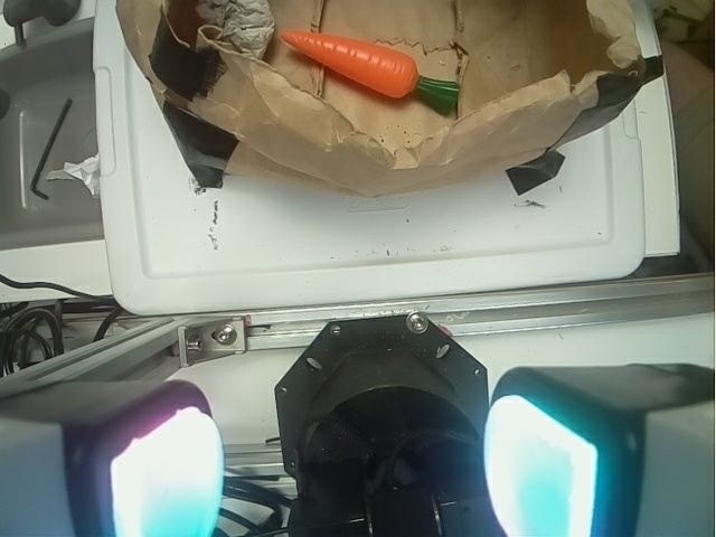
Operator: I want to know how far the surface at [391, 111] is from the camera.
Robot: Somewhere near 10.6 in.
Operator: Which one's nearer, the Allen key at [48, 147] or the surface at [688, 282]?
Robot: Should be the surface at [688, 282].
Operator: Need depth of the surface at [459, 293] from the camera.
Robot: Estimated at 11.0 in.
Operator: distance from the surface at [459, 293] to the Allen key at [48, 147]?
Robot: It's about 14.7 in.
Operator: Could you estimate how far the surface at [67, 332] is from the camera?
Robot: That's 11.9 in.
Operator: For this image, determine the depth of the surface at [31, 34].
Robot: Roughly 11.4 in from the viewpoint.
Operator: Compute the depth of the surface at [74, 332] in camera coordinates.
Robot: About 11.9 in from the camera.
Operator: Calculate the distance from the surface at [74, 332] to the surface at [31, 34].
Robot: approx 10.7 in
